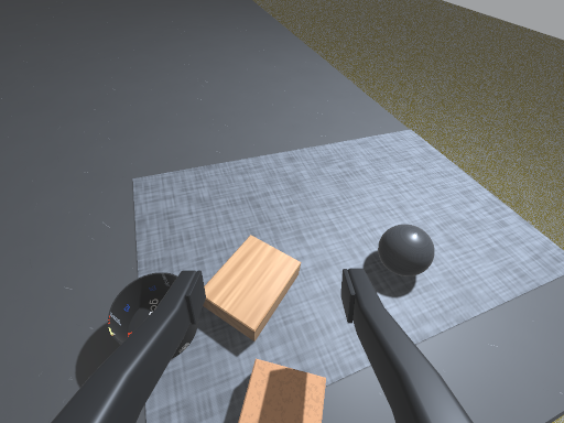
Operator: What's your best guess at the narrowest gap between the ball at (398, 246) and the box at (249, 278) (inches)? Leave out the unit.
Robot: 2.8
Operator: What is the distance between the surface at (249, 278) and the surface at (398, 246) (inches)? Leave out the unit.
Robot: 4.8
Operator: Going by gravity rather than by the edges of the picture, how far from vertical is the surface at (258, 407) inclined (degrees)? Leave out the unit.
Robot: 90
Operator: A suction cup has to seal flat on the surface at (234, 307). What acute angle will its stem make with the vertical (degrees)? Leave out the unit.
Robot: 1
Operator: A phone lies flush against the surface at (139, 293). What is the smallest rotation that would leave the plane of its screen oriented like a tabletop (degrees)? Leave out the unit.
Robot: 88
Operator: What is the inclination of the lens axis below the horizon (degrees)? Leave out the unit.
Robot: 47
